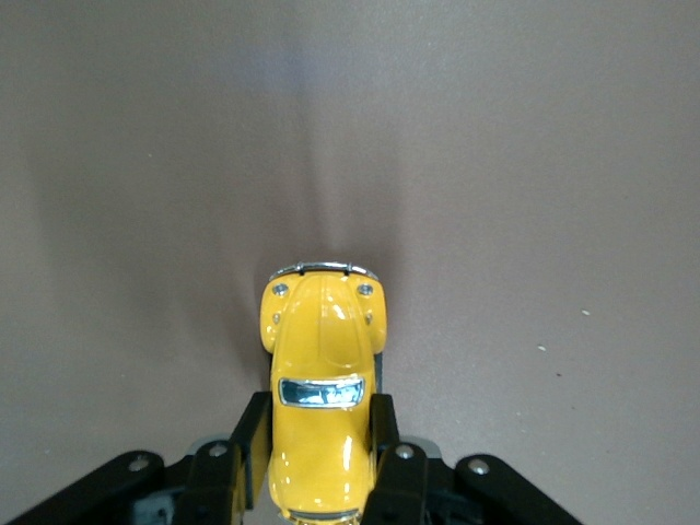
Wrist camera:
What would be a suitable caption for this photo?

A black gripper holds a yellow toy car above a plain grey surface.

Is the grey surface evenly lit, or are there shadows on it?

There are soft shadows on it

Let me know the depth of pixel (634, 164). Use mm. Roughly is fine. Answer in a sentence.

From the viewpoint of this photo, pixel (634, 164) is 164 millimetres away.

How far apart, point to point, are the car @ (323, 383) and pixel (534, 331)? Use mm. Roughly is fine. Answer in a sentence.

In the real scene, the car @ (323, 383) and pixel (534, 331) are separated by 90 millimetres, point to point.

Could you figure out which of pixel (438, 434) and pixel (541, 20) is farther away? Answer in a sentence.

Of the pair pixel (438, 434) and pixel (541, 20), the one farther out is pixel (438, 434).

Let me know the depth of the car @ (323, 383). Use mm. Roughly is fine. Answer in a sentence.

From where the picture was taken, the car @ (323, 383) is about 143 millimetres away.

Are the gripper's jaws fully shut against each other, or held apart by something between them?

Held apart, closed around an object

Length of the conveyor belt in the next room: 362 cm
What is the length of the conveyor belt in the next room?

362 cm

